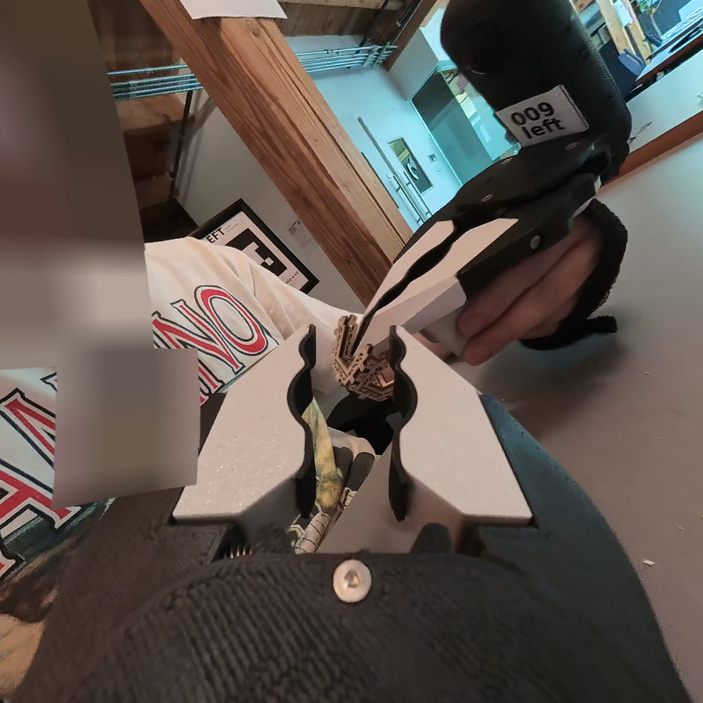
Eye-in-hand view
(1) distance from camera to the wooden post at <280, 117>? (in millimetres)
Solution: approx. 758 mm
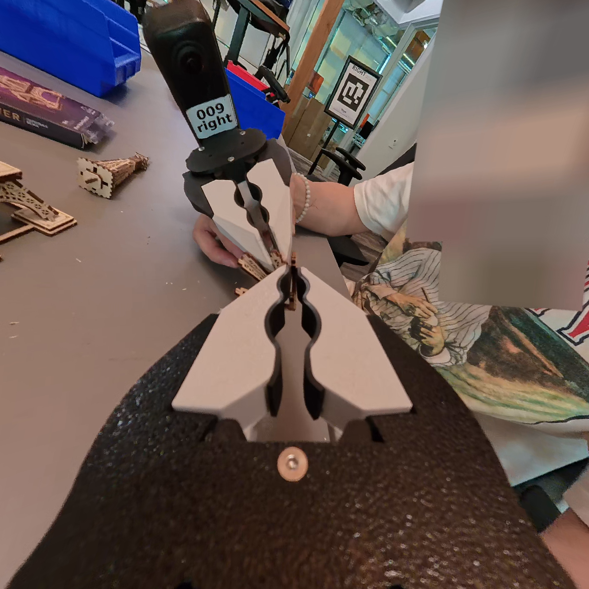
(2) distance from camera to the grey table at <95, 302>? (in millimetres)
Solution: approx. 161 mm
